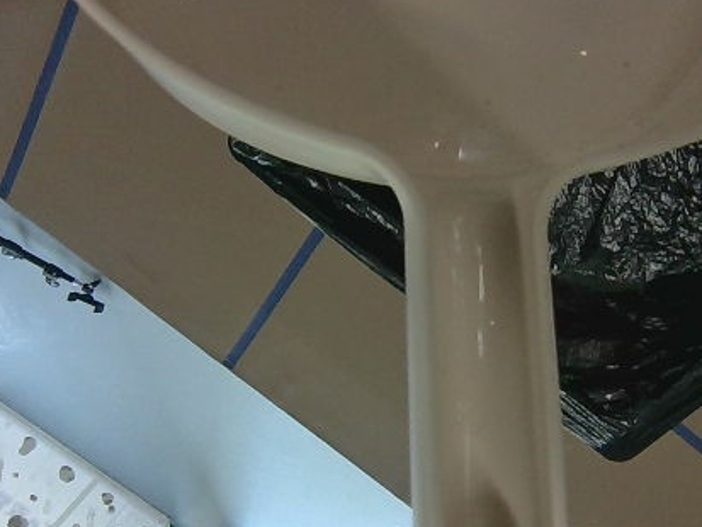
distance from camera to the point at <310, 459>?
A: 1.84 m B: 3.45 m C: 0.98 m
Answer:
A
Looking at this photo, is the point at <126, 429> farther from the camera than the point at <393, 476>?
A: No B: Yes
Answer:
B
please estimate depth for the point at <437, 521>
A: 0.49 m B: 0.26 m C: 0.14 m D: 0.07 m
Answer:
C
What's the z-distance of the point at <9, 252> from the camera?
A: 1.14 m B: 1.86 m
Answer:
B
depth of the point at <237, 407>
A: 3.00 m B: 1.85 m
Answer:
B
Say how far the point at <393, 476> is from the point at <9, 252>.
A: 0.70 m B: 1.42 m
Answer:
B
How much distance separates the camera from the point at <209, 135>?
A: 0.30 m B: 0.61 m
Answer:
B
